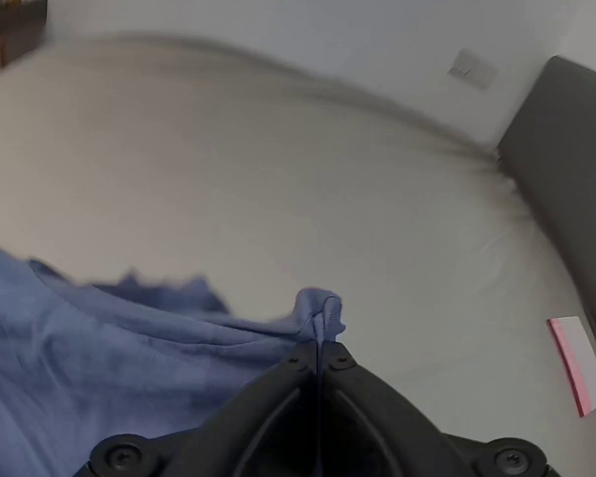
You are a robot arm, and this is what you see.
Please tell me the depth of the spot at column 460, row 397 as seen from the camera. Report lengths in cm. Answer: 26.3 centimetres.
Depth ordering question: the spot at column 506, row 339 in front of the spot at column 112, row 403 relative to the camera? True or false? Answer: False.
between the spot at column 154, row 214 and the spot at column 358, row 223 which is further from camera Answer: The spot at column 358, row 223.
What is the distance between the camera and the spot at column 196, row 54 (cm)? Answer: 75.5 centimetres.
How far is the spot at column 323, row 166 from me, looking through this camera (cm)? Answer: 49.6 centimetres.
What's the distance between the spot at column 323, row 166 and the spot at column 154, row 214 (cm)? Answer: 30.0 centimetres.
